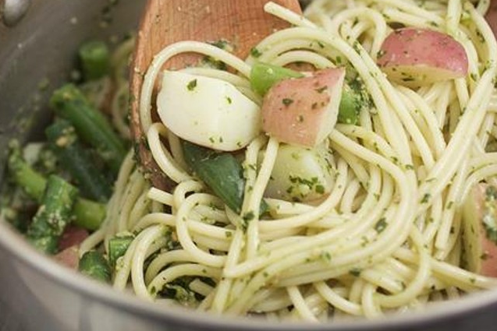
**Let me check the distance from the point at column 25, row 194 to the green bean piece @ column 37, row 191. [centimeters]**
0.6 centimeters

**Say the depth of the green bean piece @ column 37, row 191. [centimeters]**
47.5 centimeters

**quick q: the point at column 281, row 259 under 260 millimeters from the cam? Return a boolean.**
False

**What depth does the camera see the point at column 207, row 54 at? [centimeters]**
47.3 centimeters

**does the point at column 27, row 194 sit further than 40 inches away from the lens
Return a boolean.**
False

